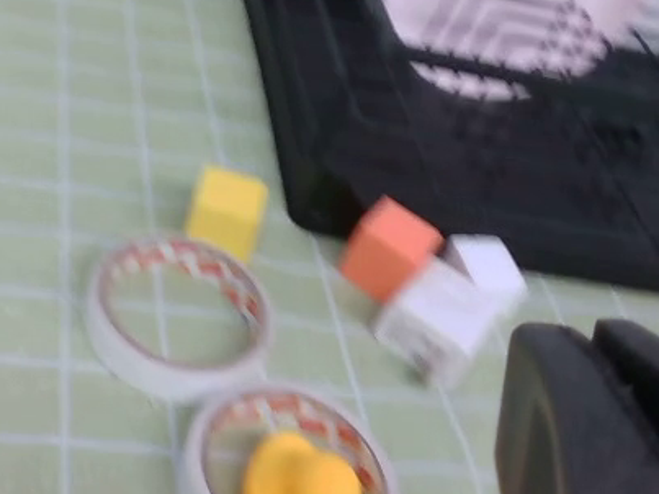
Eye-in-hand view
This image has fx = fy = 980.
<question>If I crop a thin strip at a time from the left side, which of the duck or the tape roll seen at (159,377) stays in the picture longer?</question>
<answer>the duck</answer>
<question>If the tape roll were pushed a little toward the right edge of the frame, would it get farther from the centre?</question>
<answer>no</answer>
